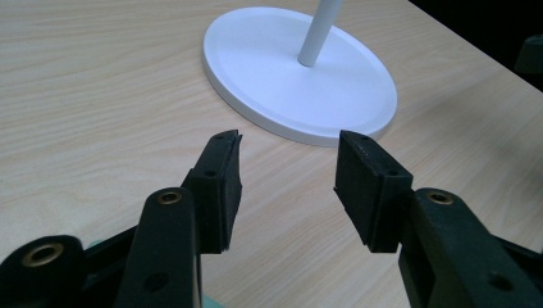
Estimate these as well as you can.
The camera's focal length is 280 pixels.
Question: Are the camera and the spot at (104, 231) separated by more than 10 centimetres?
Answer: yes

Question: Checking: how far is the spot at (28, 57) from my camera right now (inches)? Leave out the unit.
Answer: 8.4

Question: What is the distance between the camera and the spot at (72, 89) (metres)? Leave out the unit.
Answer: 0.206

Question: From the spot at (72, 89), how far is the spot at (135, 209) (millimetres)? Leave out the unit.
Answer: 113

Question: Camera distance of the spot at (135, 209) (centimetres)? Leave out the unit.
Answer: 16.6

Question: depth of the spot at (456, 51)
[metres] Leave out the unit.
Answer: 0.453

